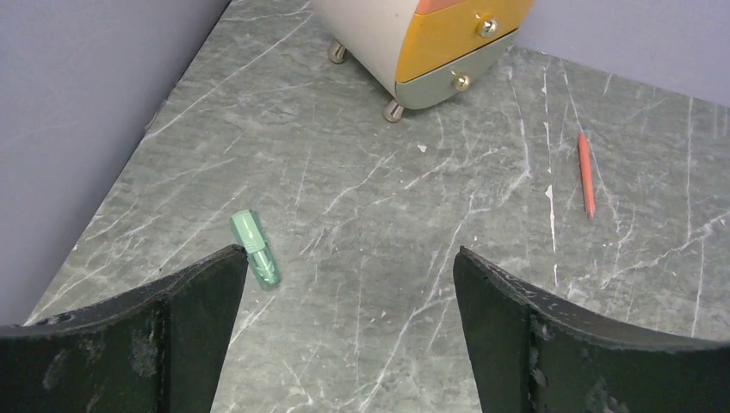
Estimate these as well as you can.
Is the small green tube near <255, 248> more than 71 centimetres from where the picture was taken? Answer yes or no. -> No
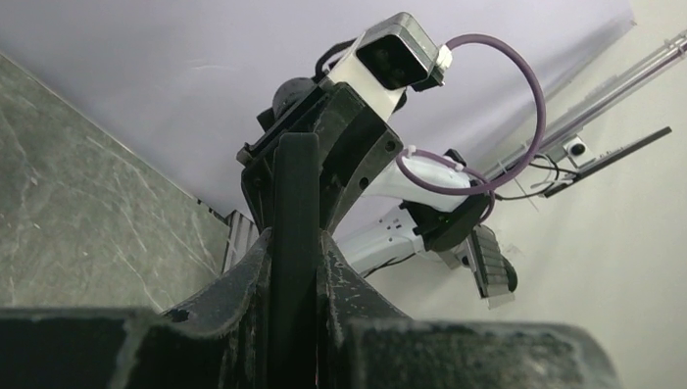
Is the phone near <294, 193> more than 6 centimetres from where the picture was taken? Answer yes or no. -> Yes
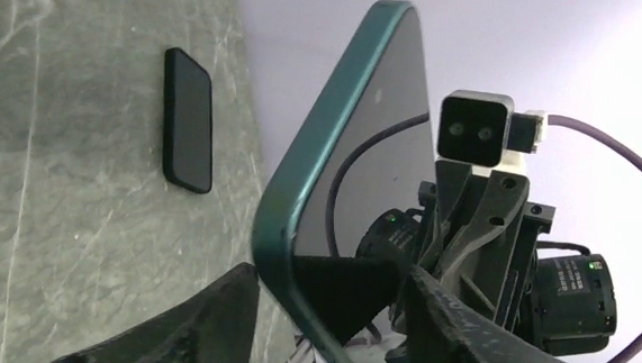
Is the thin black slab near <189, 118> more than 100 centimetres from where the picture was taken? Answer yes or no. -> No
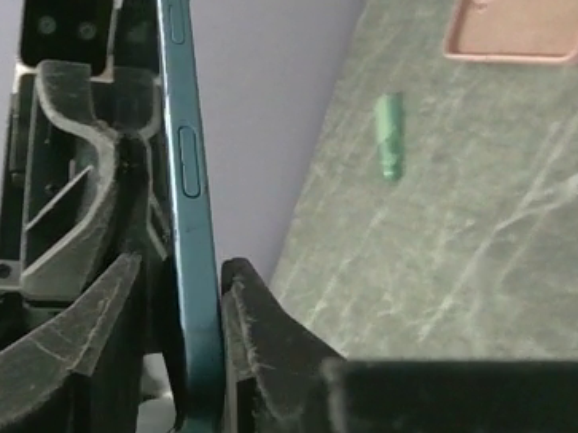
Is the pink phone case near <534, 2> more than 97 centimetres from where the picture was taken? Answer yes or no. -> No
